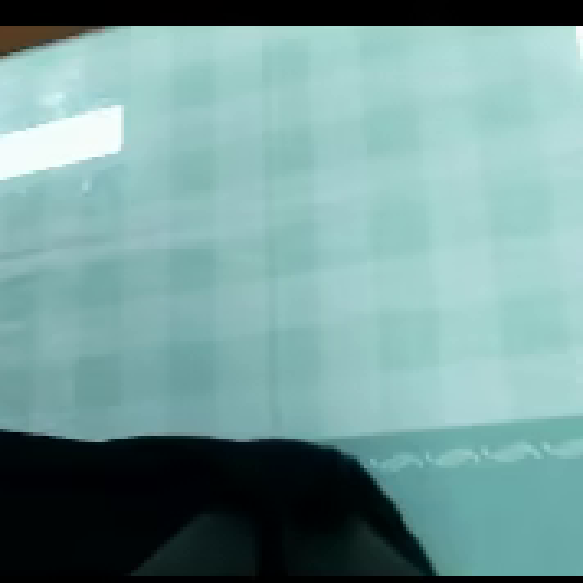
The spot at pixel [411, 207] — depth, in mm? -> The spot at pixel [411, 207] sits about 522 millimeters away.
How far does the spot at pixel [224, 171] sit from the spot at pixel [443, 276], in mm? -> ~183 millimeters
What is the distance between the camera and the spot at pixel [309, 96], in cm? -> I'd estimate 56.7 centimeters.
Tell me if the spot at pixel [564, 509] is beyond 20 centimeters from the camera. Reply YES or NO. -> YES
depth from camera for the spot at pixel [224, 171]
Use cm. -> 56.9 centimeters.
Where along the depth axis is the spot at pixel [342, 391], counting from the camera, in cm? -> Its depth is about 50.0 centimeters.
